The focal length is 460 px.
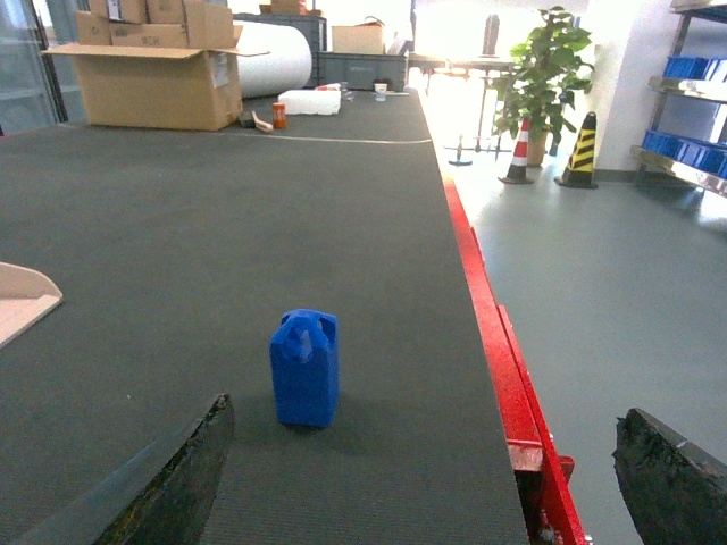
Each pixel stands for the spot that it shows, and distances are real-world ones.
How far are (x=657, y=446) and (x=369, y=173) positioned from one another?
103.8 cm

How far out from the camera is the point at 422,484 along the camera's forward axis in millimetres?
321

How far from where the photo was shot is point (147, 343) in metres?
0.460

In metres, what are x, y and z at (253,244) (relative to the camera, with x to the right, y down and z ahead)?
(-0.183, -0.057, 0.697)

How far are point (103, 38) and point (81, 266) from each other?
1.184 m

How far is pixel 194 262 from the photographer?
0.635 meters

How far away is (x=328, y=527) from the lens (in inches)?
11.46

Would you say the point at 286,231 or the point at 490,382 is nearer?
the point at 490,382

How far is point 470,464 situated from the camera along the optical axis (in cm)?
33.6

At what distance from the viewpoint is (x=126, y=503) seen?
0.066 meters

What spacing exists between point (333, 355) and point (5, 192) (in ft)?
2.923

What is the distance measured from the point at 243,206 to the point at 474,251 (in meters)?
0.439

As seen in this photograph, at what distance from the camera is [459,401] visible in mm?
397

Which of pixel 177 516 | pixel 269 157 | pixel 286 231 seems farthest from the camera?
pixel 269 157

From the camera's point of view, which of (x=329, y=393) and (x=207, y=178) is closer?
(x=329, y=393)

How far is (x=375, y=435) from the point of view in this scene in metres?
0.359

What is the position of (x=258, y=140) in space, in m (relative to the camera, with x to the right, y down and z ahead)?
(-0.348, -0.431, 1.375)
